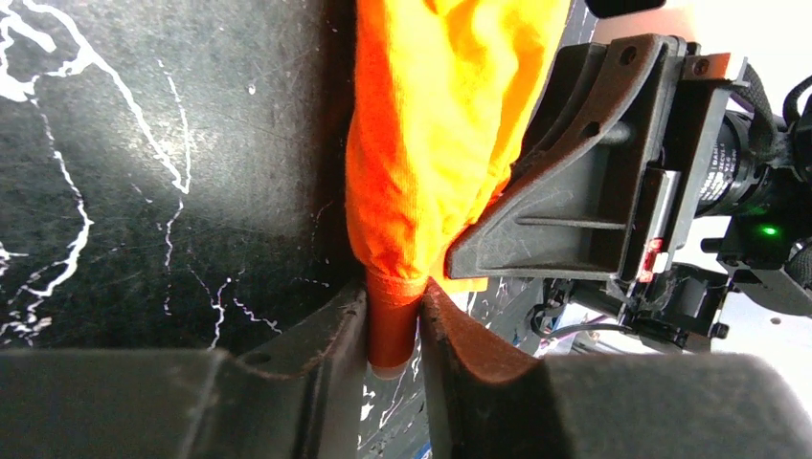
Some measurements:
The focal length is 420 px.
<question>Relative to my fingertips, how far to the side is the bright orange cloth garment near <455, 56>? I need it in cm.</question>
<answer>1.8 cm right</answer>
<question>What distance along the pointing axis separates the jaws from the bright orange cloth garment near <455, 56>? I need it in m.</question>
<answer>0.027 m</answer>
